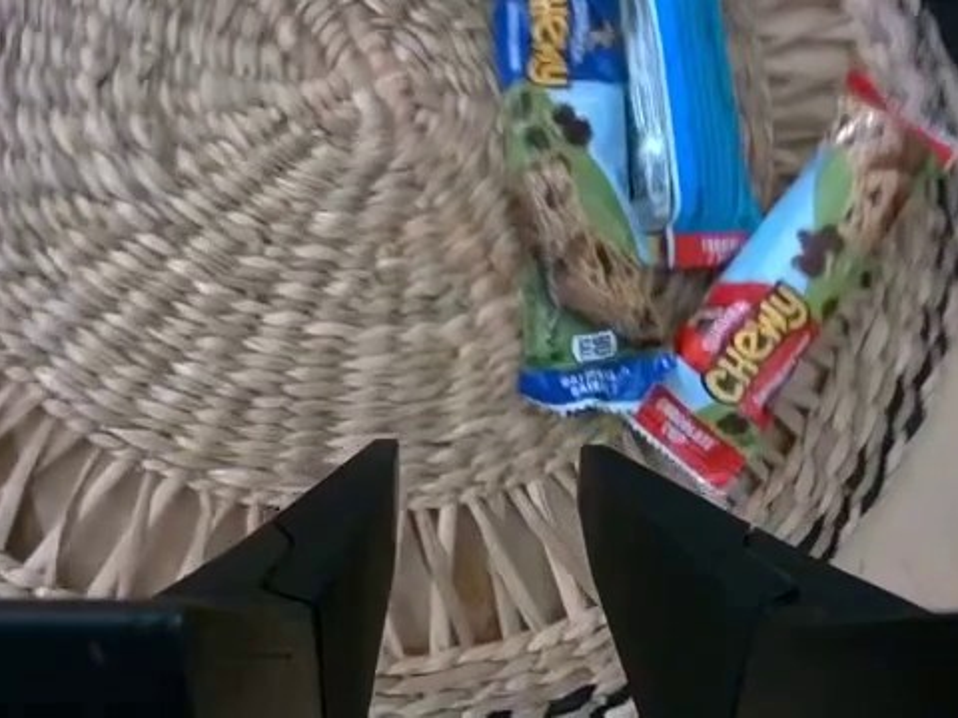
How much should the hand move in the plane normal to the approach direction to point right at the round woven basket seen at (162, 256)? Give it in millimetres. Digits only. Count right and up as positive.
-87, 23
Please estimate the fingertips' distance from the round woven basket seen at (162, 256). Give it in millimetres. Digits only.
119
